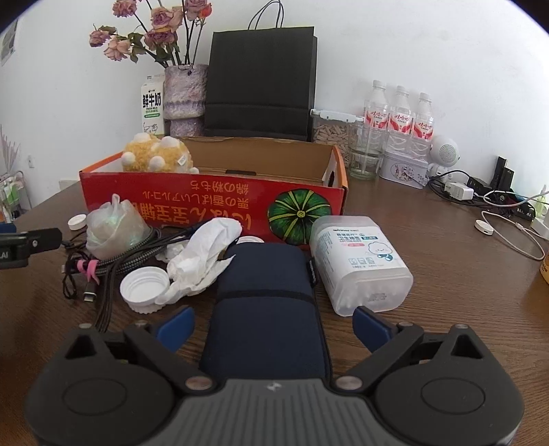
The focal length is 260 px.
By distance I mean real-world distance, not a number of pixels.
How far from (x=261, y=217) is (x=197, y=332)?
126mm

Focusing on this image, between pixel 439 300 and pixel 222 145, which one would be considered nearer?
pixel 439 300

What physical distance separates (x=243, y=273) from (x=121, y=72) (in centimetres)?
92.5

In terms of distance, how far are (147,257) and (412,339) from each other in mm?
200

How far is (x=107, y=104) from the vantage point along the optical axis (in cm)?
68.0

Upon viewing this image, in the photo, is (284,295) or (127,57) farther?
(127,57)

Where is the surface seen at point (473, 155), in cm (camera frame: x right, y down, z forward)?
(55.3, -25.7, 51.8)

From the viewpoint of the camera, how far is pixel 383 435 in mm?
37

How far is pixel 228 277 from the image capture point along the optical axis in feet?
0.534

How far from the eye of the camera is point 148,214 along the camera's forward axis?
26.5cm

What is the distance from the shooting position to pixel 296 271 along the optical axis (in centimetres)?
17.1

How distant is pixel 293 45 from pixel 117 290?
21.80 inches

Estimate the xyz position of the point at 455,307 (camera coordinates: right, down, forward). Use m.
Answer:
(0.172, 0.057, 0.195)

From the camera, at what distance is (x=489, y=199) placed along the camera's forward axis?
1.584ft

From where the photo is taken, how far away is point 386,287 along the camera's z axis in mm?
174

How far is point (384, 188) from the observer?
1.495 ft

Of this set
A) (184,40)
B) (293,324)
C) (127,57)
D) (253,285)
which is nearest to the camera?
(293,324)

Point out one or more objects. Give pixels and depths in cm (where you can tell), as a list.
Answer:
- braided cables (113, 263)
- worktop (429, 247): 28.2 cm
